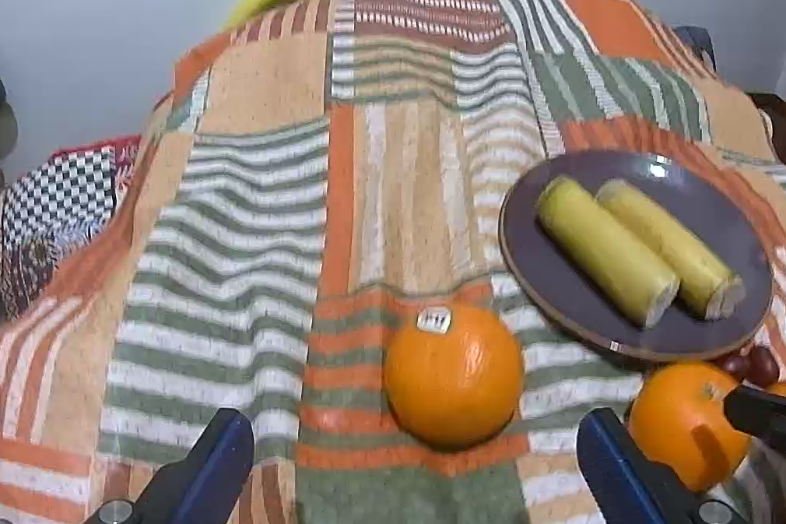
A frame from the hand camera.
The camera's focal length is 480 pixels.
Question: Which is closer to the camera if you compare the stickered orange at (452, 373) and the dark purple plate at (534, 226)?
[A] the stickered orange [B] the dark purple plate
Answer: A

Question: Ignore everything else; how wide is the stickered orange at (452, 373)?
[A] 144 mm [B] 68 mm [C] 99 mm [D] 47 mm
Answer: B

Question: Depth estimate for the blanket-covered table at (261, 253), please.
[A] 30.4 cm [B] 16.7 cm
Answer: A

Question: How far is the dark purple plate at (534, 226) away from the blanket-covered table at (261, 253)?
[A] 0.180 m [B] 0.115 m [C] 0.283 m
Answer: A

